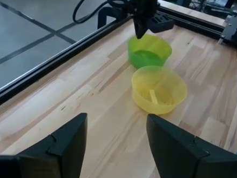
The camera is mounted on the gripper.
Measured from the camera, pixel 4,131 is 31.9 cm away.
A straight line from the table at 108,101 to pixel 4,131 would be 21.9 cm long.
From the look of it, pixel 62,29 is 218.4 cm from the camera.
A straight line from pixel 62,29 to pixel 17,143 would be 213.2 cm long.
In this photo, of pixel 17,143 and the table at 108,101, the one closer to the camera is pixel 17,143.
Of pixel 163,56 and pixel 124,80, the one farther from the camera is pixel 163,56.
